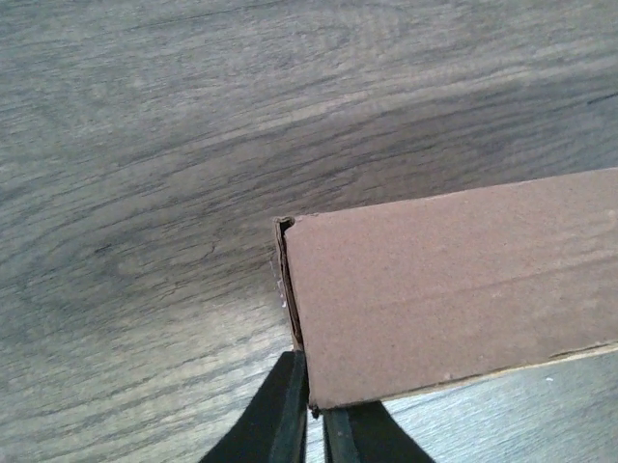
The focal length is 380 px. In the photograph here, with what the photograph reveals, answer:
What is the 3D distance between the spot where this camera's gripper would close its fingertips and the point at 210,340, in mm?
103

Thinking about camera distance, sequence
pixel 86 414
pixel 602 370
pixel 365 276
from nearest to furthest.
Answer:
1. pixel 365 276
2. pixel 86 414
3. pixel 602 370

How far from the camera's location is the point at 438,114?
0.203m

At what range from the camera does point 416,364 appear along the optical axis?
7.3cm

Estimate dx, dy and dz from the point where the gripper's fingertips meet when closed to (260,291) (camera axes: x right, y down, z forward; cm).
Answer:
(-2.7, -0.7, 9.2)

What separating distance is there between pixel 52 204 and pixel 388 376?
185 millimetres

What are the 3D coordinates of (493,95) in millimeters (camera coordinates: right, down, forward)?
(100, -77, 207)

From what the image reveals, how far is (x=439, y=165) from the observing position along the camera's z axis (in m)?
0.201

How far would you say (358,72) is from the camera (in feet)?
0.663

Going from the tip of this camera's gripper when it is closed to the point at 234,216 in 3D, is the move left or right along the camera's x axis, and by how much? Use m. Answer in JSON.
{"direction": "left", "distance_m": 0.040}

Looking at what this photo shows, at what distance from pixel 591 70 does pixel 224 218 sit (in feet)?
0.726

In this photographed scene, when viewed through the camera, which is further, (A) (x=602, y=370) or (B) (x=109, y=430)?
(A) (x=602, y=370)

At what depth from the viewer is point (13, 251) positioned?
0.589 feet

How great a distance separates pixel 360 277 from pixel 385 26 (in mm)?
175

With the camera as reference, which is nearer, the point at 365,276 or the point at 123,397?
the point at 365,276

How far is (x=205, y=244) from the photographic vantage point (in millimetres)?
187

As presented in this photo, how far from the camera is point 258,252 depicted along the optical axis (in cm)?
18.9

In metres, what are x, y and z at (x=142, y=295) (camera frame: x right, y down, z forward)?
(-0.083, 0.030, 0.183)

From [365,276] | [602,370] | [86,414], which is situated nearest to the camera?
[365,276]

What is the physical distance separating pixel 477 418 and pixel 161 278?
17.3 centimetres

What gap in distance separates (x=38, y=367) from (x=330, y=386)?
0.173 metres

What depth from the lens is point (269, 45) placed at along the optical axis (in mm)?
199

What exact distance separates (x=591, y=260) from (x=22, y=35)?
0.258m

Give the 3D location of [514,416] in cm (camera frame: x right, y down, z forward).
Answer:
(10.3, 9.3, 19.2)

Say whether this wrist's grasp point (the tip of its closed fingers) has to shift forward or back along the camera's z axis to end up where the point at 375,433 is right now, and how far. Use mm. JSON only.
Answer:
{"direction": "back", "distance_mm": 40}

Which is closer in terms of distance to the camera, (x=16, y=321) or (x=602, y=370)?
(x=16, y=321)

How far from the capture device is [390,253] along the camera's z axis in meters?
0.089
